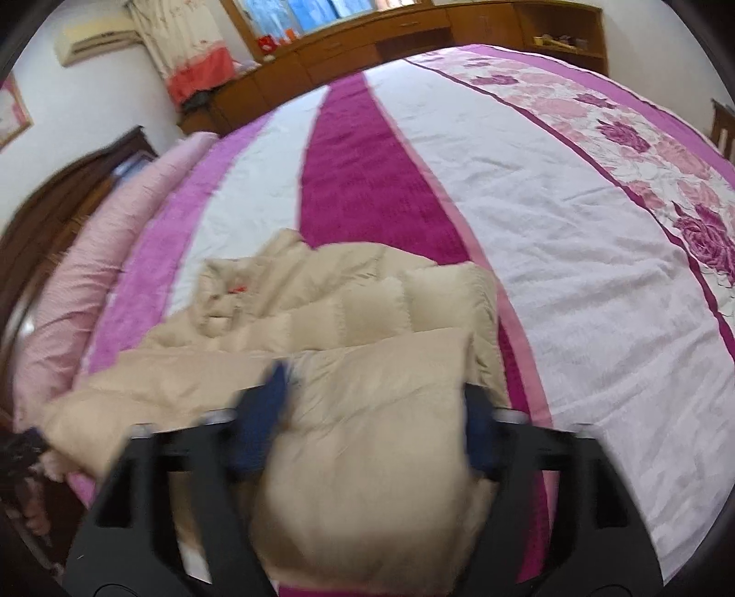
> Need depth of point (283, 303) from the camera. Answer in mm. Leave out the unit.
235
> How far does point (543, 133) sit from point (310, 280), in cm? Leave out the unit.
36.5
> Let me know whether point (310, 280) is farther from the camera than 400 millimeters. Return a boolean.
false
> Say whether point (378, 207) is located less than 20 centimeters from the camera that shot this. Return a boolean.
false
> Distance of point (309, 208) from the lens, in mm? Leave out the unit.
376
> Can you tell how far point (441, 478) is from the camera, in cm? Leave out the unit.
6.9
